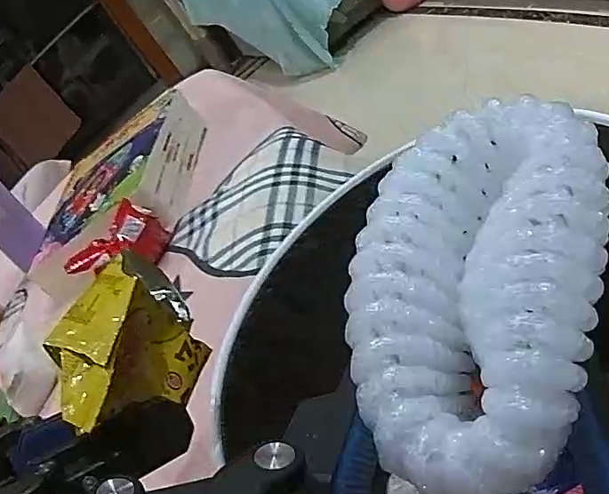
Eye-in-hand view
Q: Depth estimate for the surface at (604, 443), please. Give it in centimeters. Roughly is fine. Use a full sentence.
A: In camera coordinates, the surface at (604, 443) has a depth of 7 centimeters.
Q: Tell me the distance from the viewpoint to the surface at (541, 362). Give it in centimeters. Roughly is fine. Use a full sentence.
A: From the lens, the surface at (541, 362) is about 7 centimeters away.
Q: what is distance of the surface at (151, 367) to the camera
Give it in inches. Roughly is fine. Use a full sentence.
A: Along the camera's viewing axis, the surface at (151, 367) is 6 inches out.
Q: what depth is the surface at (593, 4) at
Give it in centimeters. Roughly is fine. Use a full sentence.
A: The surface at (593, 4) is at a depth of 115 centimeters.
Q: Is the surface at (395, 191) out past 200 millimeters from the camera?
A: no
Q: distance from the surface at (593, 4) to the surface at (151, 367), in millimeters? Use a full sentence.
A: Taking depth into account, the surface at (593, 4) and the surface at (151, 367) are 1411 millimeters apart.
